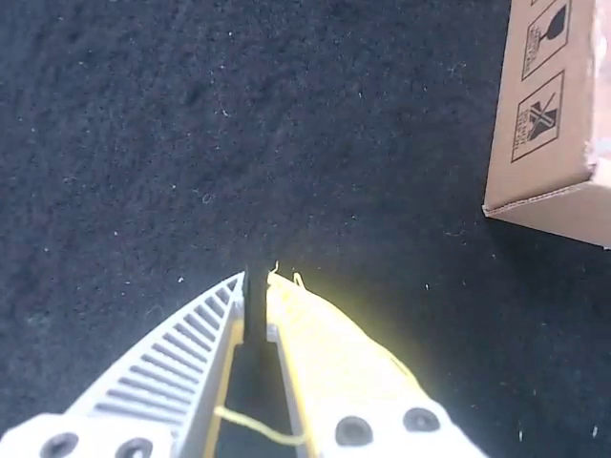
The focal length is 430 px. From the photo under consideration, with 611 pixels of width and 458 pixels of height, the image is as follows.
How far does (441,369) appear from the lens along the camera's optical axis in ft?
0.511

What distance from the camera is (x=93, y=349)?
142mm

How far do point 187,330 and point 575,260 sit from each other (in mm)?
148

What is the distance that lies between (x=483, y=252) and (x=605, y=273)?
0.160ft

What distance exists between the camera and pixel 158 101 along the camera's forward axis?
6.71 inches

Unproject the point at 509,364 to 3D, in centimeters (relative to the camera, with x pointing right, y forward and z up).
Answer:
(7.8, 15.8, -5.1)

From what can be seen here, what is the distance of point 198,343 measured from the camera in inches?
4.05

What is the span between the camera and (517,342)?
0.159 meters

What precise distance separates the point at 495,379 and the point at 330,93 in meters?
0.124

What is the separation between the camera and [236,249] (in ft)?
0.526

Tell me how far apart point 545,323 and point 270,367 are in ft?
0.338

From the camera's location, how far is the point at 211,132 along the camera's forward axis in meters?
0.169

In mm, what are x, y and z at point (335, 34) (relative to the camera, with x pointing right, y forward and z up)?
(17, 180, 78)

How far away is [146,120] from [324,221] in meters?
0.079

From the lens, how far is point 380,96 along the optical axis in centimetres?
17.6

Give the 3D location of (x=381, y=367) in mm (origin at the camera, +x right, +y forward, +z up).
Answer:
(18, 92, -30)

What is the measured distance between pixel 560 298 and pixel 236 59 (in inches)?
6.13

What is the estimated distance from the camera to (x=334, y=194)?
0.166 m
